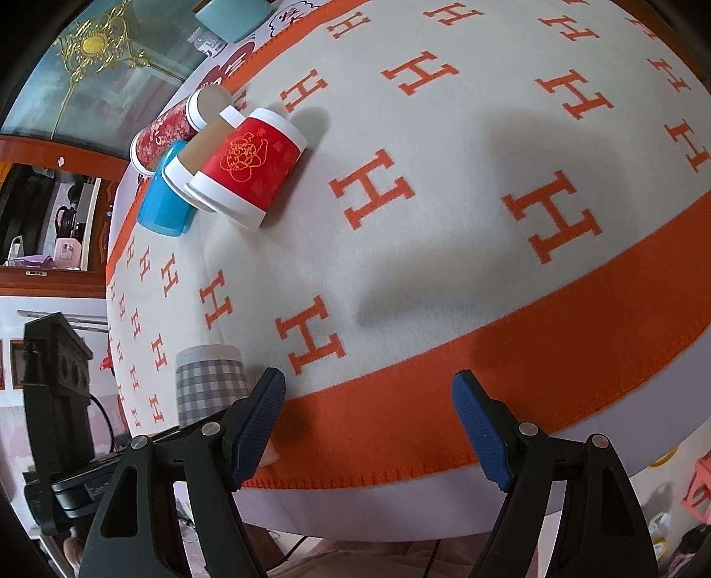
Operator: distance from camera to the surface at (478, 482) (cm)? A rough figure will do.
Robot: 13 centimetres
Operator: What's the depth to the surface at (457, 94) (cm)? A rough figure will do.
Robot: 14 centimetres
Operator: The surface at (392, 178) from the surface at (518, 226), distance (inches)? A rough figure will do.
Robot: 3 inches
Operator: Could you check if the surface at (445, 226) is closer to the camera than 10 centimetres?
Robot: no
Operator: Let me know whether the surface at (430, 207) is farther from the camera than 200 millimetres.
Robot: no
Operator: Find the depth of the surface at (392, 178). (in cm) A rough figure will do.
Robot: 16 centimetres
